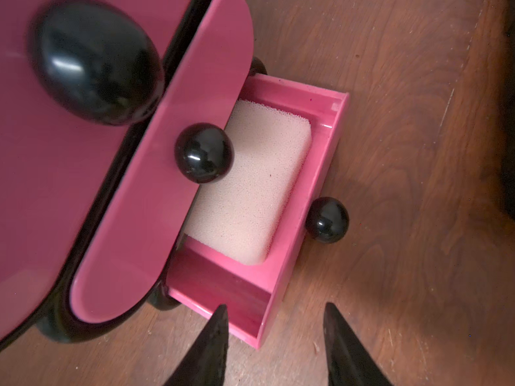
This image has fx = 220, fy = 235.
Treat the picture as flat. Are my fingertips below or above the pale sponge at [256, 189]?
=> Below.
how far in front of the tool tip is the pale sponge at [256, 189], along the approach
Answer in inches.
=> 3.4 in.
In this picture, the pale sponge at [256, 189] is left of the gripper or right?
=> Left.
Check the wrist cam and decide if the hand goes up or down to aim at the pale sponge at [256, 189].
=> Up.
